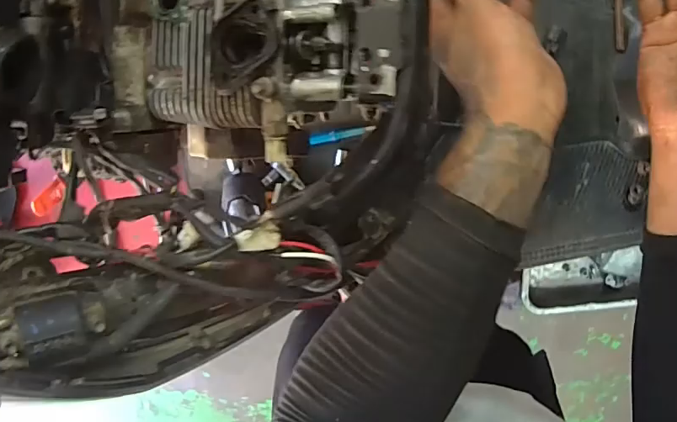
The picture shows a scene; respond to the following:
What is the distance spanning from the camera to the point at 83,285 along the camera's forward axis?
28.8cm

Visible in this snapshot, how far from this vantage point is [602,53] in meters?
0.458

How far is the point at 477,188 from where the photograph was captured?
0.285m

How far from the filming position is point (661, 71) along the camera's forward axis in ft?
0.908

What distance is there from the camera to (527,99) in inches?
10.74

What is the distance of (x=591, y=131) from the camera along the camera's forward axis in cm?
47.7

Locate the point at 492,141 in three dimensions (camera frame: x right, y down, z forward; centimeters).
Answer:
(8.6, -3.9, 28.1)

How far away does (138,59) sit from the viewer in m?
0.388

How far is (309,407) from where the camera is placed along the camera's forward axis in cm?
28.5

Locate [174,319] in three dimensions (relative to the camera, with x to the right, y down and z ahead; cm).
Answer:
(-10.6, 7.0, 31.5)

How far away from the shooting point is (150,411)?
156.4 cm

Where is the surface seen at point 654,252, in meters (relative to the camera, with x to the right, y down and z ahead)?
(0.209, 0.031, 0.298)
